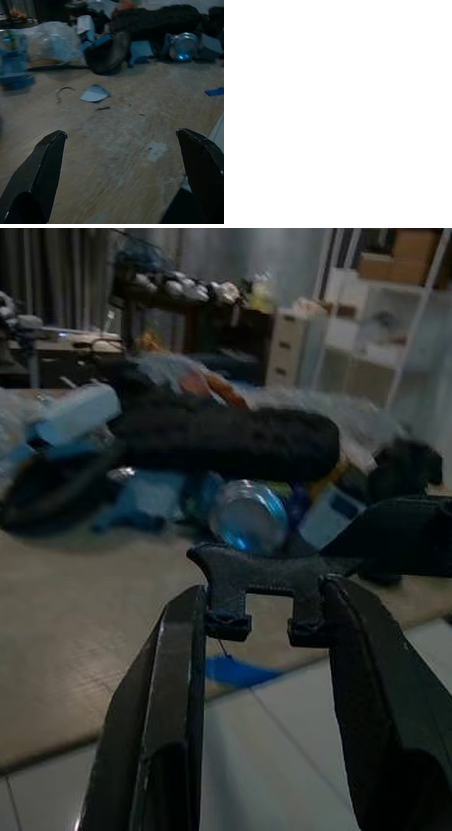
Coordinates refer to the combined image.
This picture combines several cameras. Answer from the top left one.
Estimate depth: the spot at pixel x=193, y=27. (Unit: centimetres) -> 47.5
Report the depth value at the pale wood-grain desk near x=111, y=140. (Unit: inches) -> 9.8
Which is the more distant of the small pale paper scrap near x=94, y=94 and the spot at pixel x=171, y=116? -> small pale paper scrap near x=94, y=94
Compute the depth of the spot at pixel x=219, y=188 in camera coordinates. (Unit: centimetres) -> 7.2
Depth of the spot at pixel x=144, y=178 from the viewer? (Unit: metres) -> 0.203
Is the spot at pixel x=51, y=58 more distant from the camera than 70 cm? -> no
